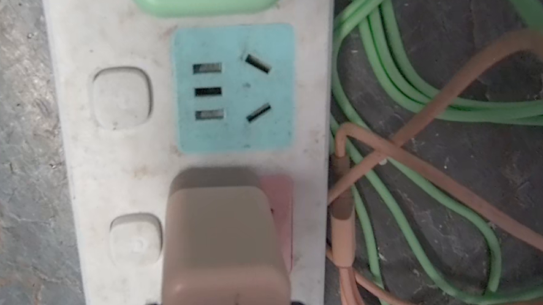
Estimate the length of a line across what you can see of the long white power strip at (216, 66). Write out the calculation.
Actual size ~ 7.5 cm
Opposite edges: (54, 66), (330, 66)
Size in pixels = 330 - 54 = 276 px
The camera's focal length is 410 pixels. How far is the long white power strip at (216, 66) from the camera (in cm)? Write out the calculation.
Distance = focal length * actual size / size in pixels = 410 * 7.5 / 276 = 11.1 cm
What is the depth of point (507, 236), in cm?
17.3
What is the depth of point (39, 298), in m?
0.16
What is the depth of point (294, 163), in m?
0.12
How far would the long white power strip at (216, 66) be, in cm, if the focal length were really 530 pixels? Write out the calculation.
Distance = focal length * actual size / size in pixels = 530 * 7.5 / 276 = 14.4 cm
